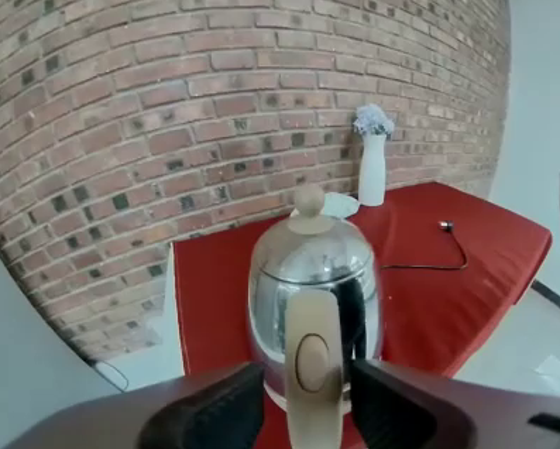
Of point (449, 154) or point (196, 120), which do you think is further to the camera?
point (449, 154)

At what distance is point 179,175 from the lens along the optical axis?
57.4 centimetres

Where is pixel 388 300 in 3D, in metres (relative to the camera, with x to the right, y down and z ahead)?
(0.195, 0.133, 0.336)

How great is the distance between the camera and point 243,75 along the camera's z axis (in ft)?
1.733

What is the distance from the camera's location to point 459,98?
0.807m

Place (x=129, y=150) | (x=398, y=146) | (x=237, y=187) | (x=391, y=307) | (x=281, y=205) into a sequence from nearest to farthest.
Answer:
(x=391, y=307), (x=129, y=150), (x=237, y=187), (x=281, y=205), (x=398, y=146)

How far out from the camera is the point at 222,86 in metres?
0.523

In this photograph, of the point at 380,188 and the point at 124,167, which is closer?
the point at 124,167

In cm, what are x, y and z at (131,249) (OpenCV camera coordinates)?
(-45.4, 6.4, 59.1)

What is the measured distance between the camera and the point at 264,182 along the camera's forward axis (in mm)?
670

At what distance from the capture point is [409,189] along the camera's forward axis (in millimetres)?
837

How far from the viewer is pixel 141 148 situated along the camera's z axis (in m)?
0.512

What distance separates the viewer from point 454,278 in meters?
0.345

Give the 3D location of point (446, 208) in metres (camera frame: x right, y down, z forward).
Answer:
(0.598, -0.076, 0.643)

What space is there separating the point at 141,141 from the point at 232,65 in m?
0.302

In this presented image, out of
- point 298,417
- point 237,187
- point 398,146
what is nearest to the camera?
point 298,417

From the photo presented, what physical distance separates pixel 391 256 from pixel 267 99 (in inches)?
21.03

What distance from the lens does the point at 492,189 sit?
127.4 centimetres

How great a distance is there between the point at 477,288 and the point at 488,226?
35.7 centimetres

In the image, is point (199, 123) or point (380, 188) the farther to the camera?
point (380, 188)

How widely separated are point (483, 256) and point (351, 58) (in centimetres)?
70.8

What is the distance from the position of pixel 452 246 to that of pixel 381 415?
0.559m

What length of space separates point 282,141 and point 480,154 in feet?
4.527
